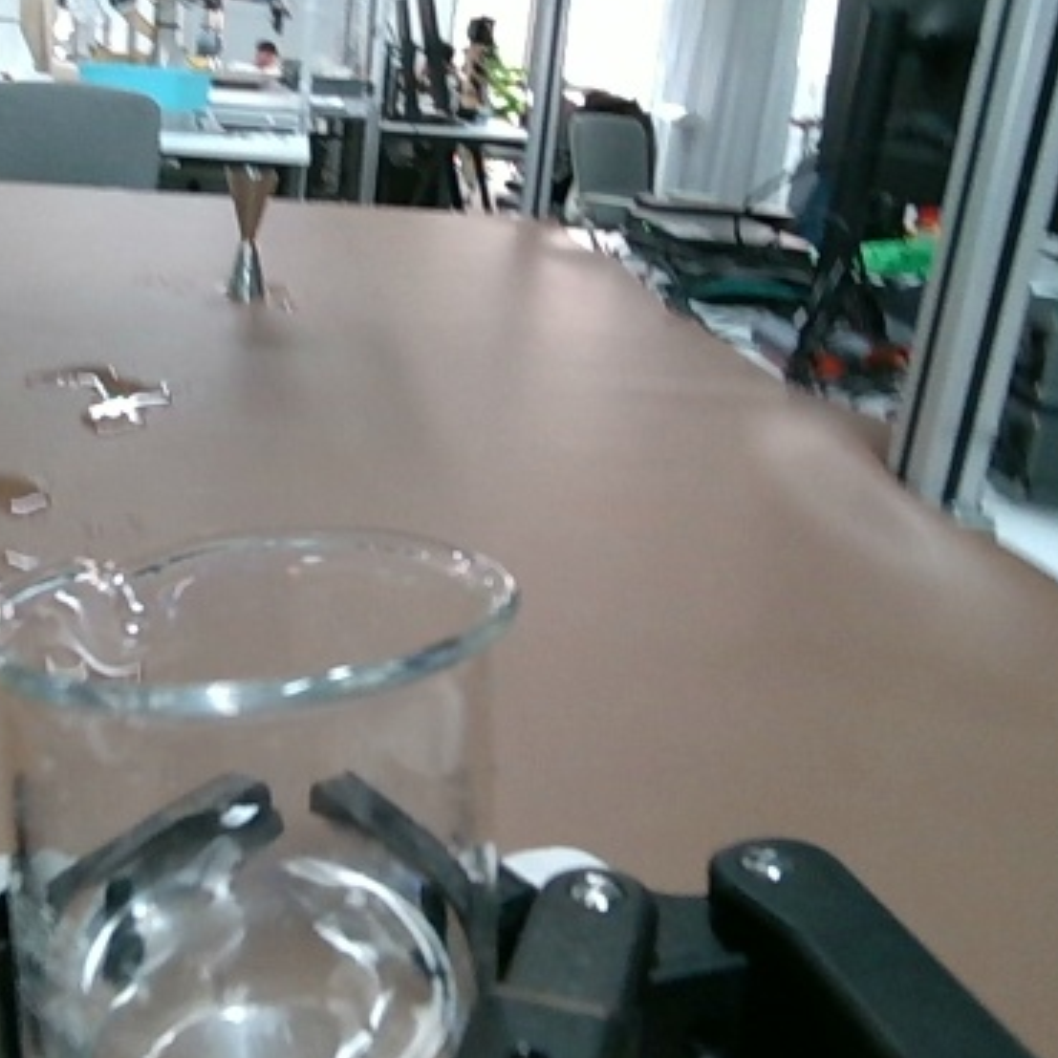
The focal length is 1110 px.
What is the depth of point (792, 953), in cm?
9.0
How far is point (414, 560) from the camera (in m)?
0.14
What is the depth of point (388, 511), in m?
0.59
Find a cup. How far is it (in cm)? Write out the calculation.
Location: (248, 715)
Edges: (12, 799), (485, 799)
Size in pixels = 485 - 12 = 473 px
True size ≈ 4.2 cm
Depth = focal length × true size / size in pixels = 1110 × 4.2 / 473 = 9.9 cm
